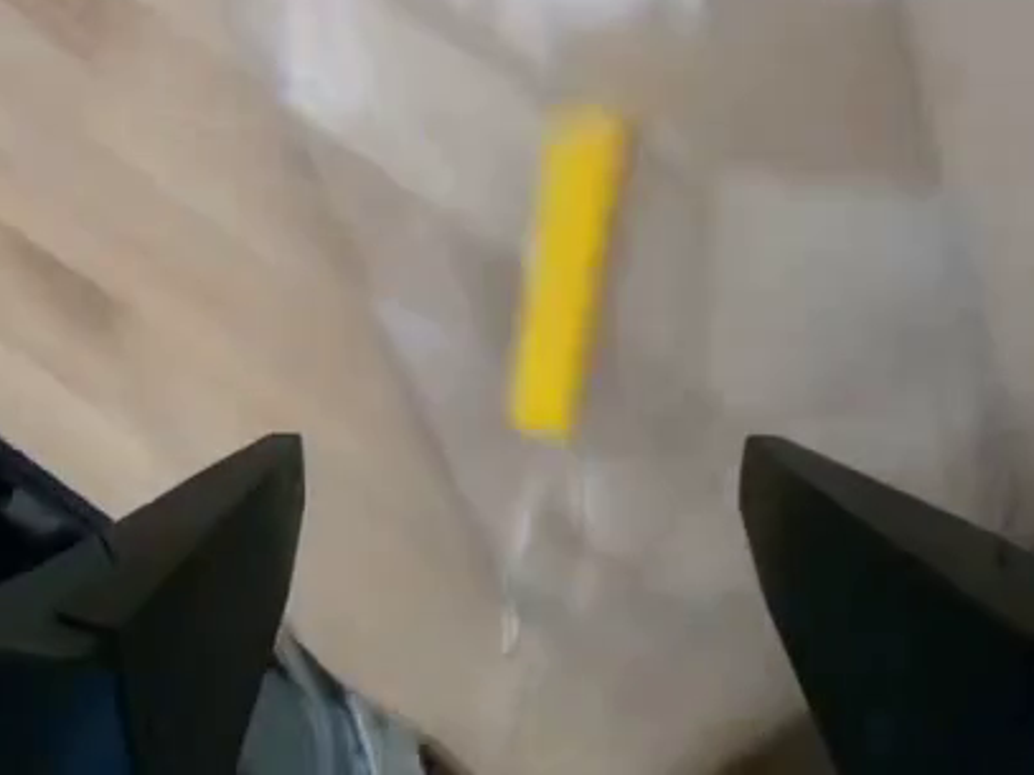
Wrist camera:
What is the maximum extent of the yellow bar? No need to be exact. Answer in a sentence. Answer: The estimate for the length of the yellow bar is 3in.
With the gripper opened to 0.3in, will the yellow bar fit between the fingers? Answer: no
